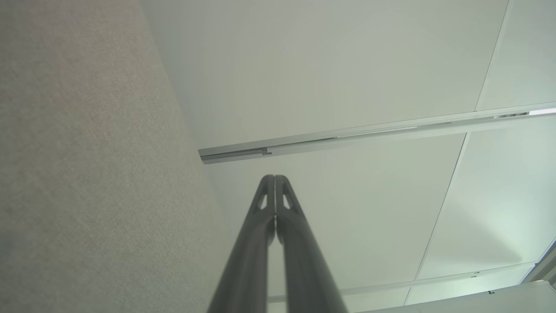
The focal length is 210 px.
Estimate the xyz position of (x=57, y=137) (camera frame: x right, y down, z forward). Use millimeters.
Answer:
(-163, -19, 149)

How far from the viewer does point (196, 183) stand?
39.9 cm

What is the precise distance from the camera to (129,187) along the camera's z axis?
216 mm

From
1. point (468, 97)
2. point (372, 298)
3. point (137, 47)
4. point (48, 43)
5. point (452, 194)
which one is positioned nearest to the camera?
point (48, 43)

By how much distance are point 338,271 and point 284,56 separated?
3.701 ft

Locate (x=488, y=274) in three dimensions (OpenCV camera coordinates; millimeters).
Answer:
(1313, 699, 1264)

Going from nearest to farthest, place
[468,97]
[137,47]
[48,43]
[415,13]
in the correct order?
[48,43] < [137,47] < [415,13] < [468,97]

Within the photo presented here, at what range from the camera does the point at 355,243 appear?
1.086 metres

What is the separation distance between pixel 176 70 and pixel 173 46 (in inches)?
2.64

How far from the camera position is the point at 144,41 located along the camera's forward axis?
302mm

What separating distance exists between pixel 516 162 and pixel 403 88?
26.04 inches

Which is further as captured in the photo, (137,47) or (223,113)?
(223,113)

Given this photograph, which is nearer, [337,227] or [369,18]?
[369,18]

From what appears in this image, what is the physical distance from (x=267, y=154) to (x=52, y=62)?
683 mm

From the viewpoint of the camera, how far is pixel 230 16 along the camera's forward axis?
59.8 centimetres

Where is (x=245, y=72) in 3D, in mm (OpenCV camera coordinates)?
(-107, -289, 676)

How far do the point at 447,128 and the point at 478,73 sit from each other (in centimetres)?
19.8

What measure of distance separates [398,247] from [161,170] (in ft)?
4.008

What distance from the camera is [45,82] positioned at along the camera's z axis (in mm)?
146

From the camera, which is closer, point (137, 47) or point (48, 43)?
point (48, 43)

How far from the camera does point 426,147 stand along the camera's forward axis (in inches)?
32.27

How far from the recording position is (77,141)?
166mm

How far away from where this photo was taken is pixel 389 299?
1.372m
